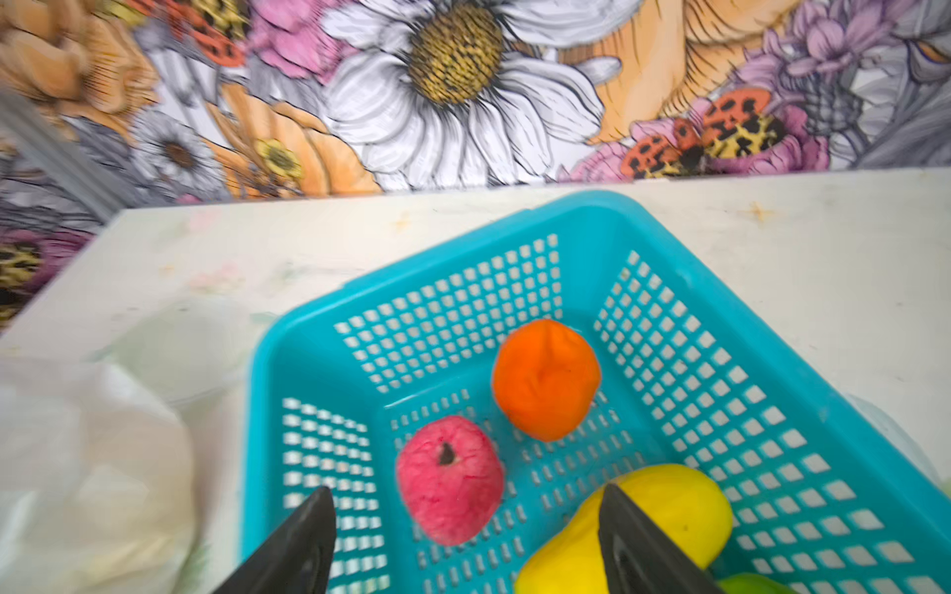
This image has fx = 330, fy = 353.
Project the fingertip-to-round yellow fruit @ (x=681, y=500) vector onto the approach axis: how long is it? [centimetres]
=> 5.0 cm
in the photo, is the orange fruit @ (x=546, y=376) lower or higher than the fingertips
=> Higher
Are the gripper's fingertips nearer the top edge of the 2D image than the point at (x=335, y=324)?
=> No
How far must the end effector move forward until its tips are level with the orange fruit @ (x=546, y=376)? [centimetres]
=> 10.1 cm
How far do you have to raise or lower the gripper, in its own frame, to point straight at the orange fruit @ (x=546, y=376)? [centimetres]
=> Down by 3.4 cm
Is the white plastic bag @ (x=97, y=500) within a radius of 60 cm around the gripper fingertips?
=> Yes
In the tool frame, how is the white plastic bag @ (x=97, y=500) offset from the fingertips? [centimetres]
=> Left by 20.7 cm / down by 8.4 cm / forward by 6.4 cm
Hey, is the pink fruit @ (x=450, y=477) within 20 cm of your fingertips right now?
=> Yes
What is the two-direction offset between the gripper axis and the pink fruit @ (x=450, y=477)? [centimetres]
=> Left by 0.7 cm / down by 7.2 cm
